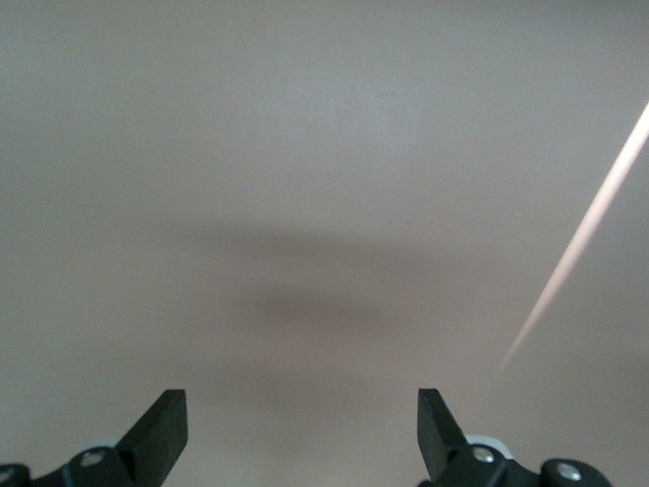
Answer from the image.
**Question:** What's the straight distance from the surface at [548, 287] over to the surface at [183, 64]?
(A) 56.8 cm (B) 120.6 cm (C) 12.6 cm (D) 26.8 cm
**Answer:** (A)

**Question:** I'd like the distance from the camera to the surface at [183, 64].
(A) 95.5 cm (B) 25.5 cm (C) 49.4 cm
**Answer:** (C)

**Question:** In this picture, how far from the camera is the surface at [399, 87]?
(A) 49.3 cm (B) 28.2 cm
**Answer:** (A)

